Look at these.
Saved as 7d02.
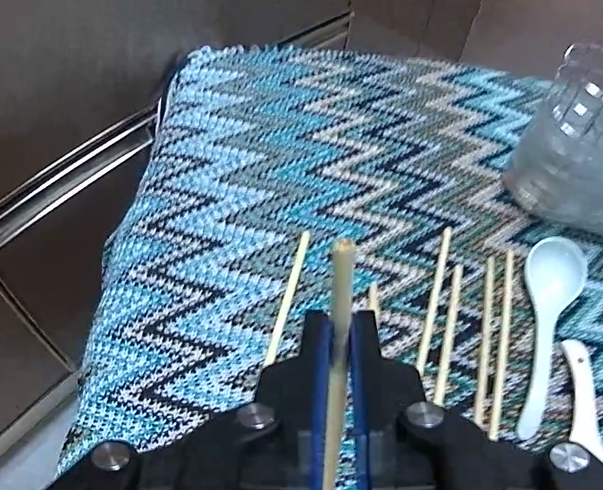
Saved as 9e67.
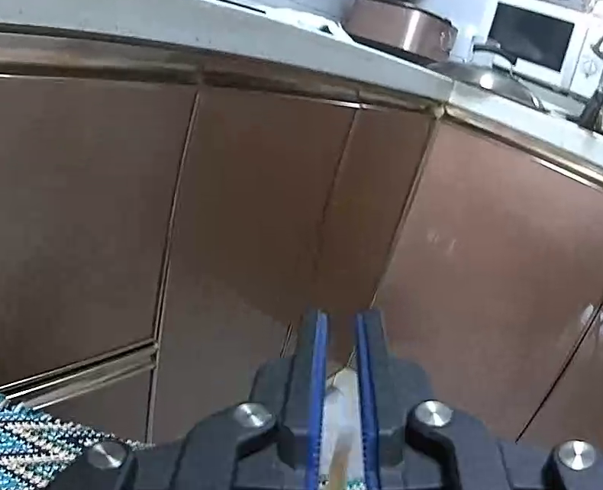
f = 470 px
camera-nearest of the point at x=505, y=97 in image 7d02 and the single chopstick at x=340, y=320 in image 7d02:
single chopstick at x=340, y=320 in image 7d02
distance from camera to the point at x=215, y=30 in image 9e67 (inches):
15.0
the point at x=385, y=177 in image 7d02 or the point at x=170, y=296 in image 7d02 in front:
point at x=170, y=296 in image 7d02
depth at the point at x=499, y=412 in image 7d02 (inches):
10.1
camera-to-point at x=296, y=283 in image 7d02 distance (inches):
11.9
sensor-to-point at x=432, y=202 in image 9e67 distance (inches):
36.1
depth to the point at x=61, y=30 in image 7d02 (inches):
11.9
